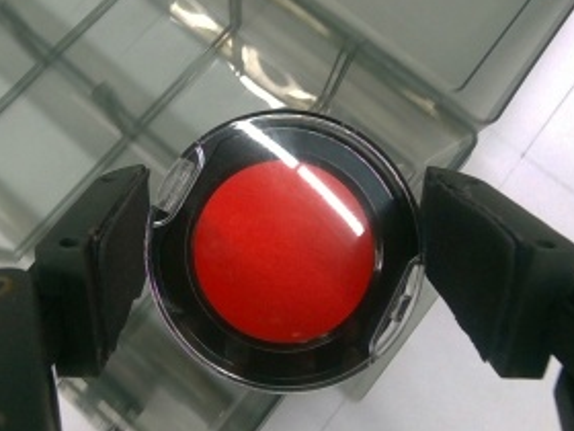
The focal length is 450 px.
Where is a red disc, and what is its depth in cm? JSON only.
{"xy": [281, 237], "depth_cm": 9.1}
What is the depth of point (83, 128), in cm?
17.5
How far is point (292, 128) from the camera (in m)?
0.092
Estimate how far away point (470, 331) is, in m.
0.084
